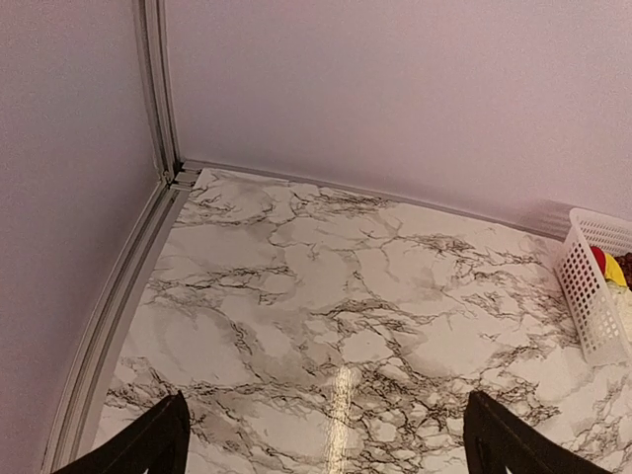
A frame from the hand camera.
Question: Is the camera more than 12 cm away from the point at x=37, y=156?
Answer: yep

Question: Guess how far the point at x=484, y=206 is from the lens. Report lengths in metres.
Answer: 0.531 m

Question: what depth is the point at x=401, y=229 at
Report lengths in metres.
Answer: 0.477 m

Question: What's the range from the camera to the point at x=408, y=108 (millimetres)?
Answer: 418 mm

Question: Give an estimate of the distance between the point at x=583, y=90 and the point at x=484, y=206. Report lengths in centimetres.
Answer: 26.2 cm

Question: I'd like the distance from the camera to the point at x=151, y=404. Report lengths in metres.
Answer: 0.280 m

